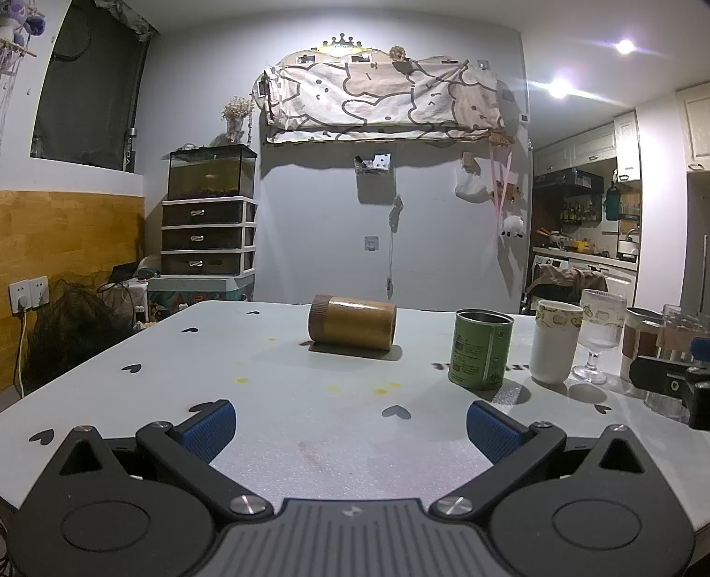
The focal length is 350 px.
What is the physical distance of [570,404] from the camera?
33.4 cm

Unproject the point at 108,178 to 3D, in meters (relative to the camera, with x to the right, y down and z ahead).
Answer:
(-0.944, -0.453, 1.061)

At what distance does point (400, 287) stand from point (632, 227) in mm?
1794

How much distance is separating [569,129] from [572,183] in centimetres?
54.0

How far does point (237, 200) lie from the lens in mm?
1133

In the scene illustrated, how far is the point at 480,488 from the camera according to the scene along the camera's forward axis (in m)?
0.063

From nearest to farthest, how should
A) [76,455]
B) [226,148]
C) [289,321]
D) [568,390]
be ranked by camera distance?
1. [76,455]
2. [568,390]
3. [289,321]
4. [226,148]

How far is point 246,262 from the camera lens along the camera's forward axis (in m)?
1.248

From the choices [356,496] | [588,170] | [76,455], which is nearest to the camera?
[76,455]

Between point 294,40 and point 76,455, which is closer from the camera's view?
point 76,455

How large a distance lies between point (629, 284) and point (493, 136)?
144.4 cm

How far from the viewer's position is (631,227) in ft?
5.892

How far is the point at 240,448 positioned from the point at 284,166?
4.081 feet

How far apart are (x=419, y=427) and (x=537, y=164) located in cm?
370.5

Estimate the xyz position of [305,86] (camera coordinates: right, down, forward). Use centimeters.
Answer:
(-19.5, -82.0, 123.6)

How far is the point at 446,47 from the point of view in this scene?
1.217 metres

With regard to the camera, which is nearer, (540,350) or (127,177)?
(540,350)

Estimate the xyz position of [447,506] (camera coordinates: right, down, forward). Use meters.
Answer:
(0.019, 0.042, 0.058)

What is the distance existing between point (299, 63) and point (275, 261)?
852 millimetres

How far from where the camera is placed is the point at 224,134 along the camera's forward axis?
1288 mm

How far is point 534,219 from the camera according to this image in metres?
3.315

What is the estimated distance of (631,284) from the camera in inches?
68.84

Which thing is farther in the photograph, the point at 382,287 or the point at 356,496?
the point at 382,287
